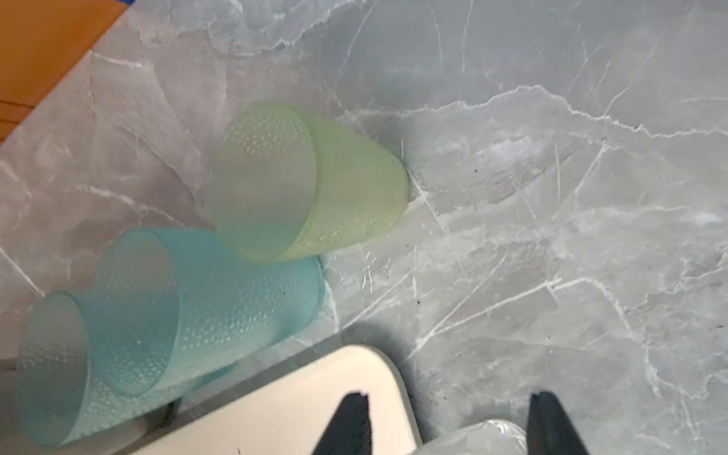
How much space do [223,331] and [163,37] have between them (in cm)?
32.6

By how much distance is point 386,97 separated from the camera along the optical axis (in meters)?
0.344

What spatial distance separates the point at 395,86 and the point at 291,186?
4.80 inches

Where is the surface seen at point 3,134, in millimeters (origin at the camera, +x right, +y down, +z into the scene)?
(-447, -120, 727)

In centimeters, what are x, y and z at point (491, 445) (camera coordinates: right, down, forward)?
(7.1, 10.7, 28.7)

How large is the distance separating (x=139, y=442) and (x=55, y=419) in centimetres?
16.3

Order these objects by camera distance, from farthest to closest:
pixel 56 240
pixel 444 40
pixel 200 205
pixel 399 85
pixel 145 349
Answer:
pixel 56 240, pixel 200 205, pixel 399 85, pixel 444 40, pixel 145 349

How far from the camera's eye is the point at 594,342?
0.855 feet

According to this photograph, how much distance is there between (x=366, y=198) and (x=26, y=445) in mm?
263

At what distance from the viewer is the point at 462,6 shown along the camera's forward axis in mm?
307

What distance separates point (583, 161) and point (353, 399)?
0.691 feet

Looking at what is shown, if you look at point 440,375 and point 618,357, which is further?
point 440,375

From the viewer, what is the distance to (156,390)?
295 mm

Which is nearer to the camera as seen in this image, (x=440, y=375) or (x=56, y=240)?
(x=440, y=375)

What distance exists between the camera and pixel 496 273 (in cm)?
29.4

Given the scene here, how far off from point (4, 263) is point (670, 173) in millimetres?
698

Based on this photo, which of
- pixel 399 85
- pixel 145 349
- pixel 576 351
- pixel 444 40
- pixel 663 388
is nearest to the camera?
pixel 663 388

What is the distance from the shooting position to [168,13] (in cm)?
50.4

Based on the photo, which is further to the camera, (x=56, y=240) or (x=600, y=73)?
(x=56, y=240)

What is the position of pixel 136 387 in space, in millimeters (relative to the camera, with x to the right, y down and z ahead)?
(-109, 71, 298)

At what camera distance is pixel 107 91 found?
558mm

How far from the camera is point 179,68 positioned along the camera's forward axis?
489 millimetres

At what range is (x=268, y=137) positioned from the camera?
0.270 m
